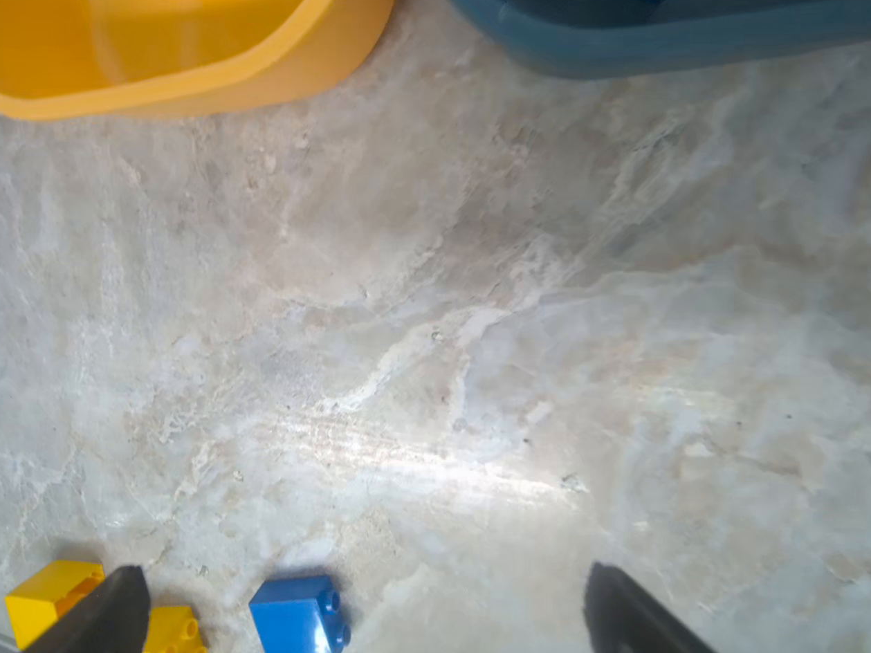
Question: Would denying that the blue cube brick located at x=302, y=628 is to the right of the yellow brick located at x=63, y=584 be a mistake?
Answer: yes

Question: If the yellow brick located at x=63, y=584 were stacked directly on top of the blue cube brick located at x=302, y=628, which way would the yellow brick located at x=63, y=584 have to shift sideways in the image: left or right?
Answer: right

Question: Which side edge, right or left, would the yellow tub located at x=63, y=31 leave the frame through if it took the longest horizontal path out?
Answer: right

